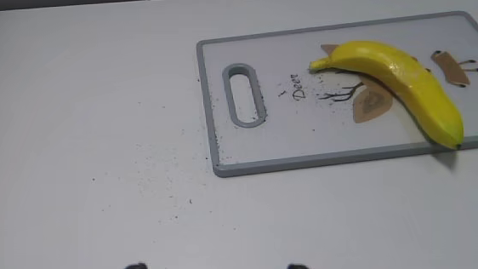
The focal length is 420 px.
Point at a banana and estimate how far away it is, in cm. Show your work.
Location: (416, 87)
Endpoints: (335, 49), (462, 120)
Size in pixels = √((462 - 335)² + (120 - 49)²) = 145 px
True size ≈ 16.0 cm
Depth = focal length · true size / size in pixels = 420 · 16.0 / 145 = 46.3 cm
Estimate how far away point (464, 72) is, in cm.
48.8
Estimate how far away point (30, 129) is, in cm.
48.1
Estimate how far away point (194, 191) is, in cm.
41.5
